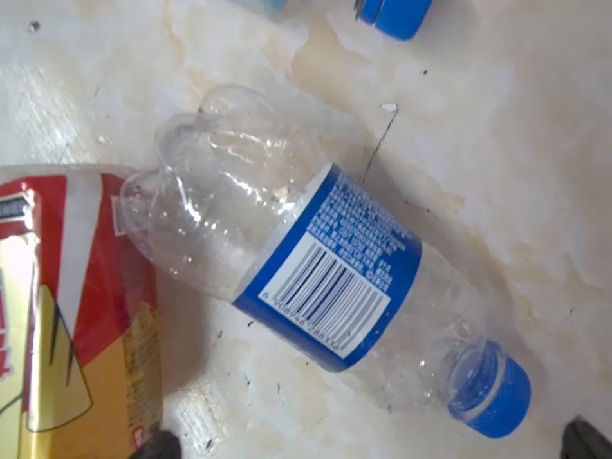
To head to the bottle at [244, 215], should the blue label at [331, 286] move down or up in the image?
up

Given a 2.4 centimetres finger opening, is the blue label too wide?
Yes.

